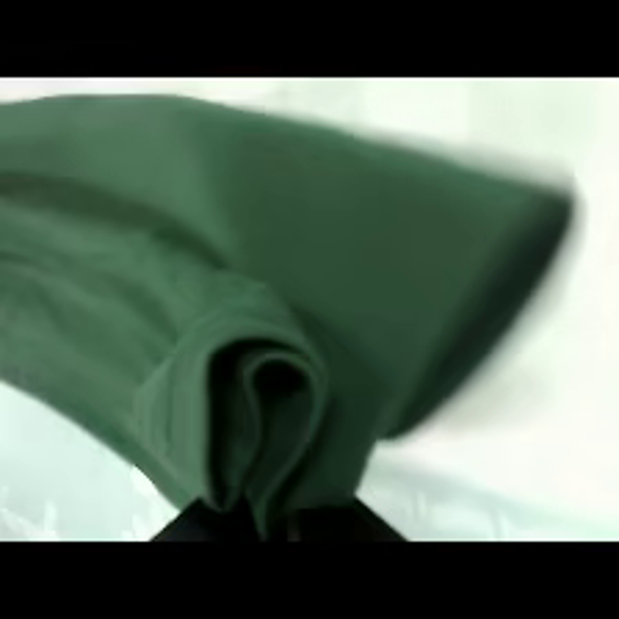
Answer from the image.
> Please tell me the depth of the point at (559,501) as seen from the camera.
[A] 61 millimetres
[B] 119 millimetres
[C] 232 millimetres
C
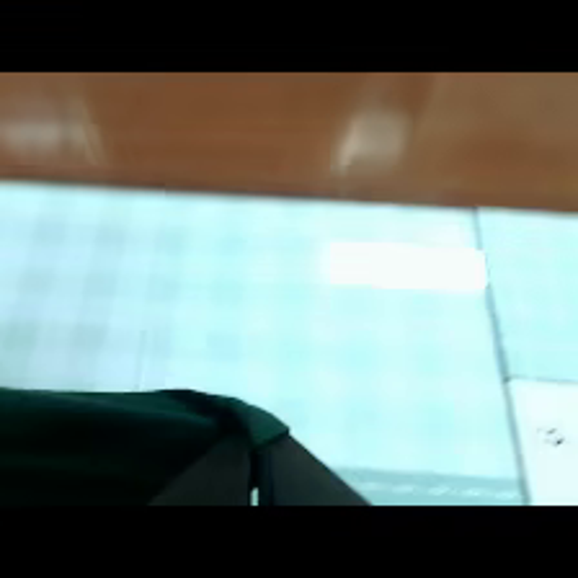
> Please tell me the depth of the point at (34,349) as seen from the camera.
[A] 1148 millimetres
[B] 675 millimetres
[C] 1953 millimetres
B
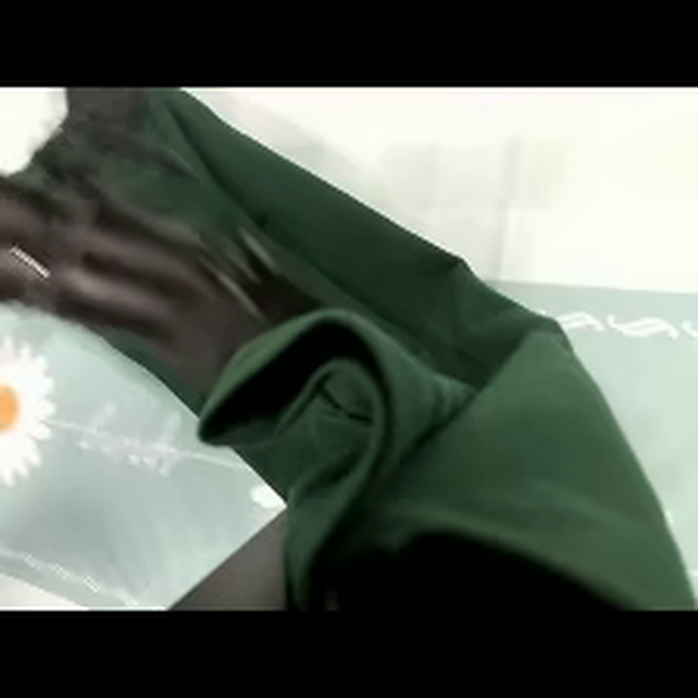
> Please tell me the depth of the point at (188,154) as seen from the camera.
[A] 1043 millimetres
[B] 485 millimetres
B
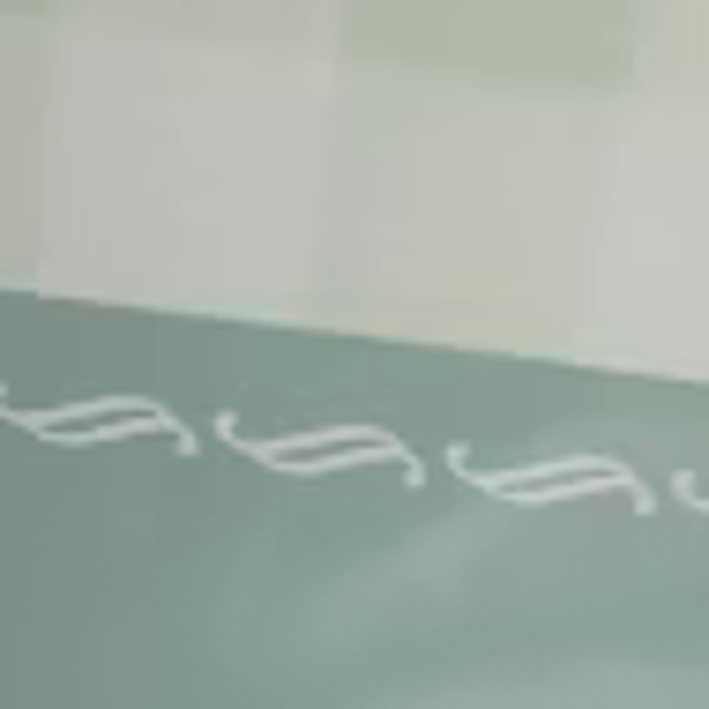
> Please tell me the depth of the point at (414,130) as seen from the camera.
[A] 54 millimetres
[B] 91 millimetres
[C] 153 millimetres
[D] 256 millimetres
D
